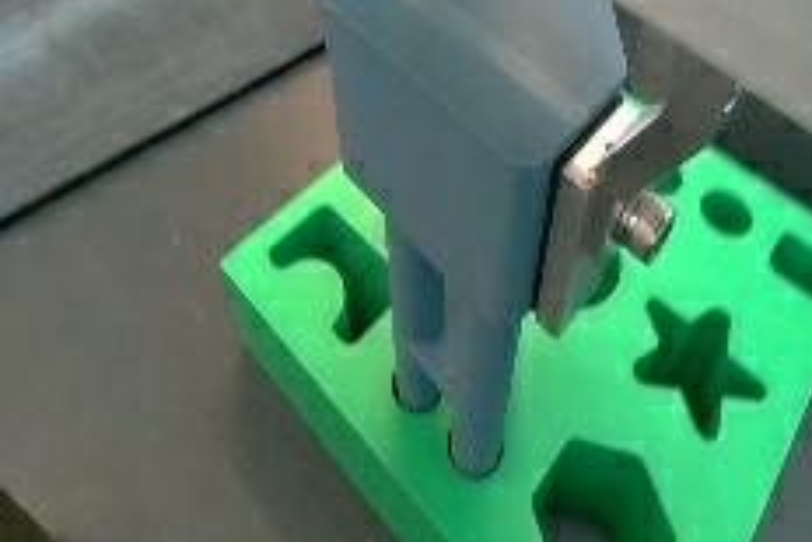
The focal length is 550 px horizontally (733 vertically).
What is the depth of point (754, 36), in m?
0.064
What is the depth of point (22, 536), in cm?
21.1
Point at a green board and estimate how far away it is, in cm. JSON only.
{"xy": [663, 421], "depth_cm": 22.3}
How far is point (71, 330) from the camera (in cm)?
29.8
